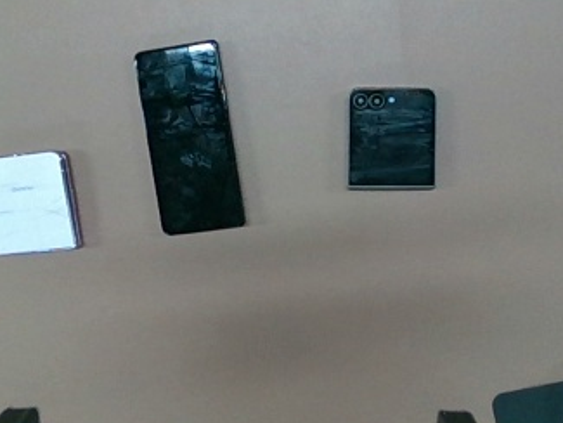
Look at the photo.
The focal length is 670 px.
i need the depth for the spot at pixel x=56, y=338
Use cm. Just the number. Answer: 61.1
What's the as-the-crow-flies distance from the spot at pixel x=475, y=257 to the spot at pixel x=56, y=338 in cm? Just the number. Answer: 37.7
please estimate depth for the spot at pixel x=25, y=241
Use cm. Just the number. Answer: 58.4
